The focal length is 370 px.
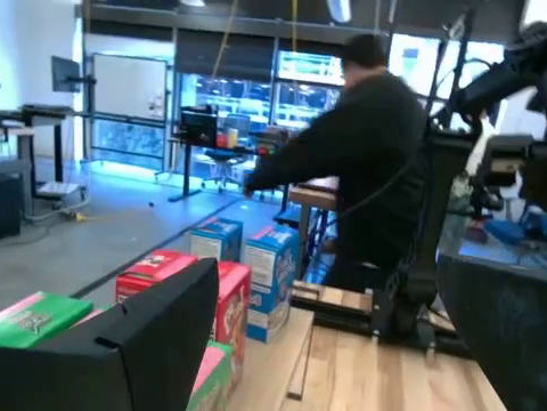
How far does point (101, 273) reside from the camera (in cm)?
248.4

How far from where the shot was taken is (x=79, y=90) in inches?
165.65

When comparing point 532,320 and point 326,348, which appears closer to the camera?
point 532,320

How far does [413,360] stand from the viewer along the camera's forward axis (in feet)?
2.246

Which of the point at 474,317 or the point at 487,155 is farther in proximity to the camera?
the point at 487,155

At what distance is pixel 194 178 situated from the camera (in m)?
4.662

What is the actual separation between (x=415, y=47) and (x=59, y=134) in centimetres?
377.6

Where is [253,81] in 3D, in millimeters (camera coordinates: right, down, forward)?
(-234, -1482, 4452)

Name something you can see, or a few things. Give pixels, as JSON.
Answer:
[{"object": "person", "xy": [382, 148]}]

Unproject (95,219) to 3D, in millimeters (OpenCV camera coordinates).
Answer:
(-1661, 134, 3521)

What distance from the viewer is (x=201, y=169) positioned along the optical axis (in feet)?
15.077

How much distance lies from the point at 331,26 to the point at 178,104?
2.038 metres

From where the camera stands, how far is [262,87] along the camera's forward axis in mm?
4444

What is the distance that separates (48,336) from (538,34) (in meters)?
0.489

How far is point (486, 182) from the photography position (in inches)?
13.58

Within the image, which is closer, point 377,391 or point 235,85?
point 377,391

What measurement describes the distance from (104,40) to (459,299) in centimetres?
540.1

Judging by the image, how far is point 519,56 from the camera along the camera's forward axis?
0.384 meters
